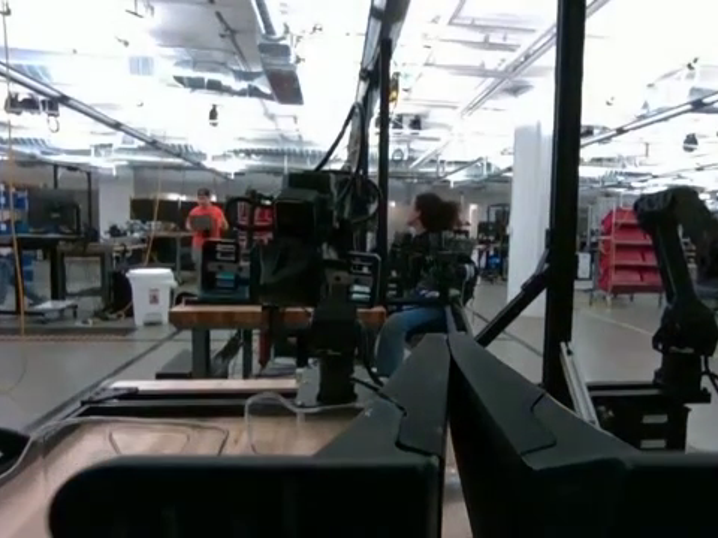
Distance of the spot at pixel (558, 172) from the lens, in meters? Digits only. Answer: 0.761
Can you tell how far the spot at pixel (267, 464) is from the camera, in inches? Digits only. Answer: 1.4
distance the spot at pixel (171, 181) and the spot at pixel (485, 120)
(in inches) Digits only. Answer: 144.2
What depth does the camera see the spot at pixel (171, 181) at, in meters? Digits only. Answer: 5.752
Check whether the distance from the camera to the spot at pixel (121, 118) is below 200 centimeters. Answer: No
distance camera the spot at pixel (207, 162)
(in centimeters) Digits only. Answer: 567.4
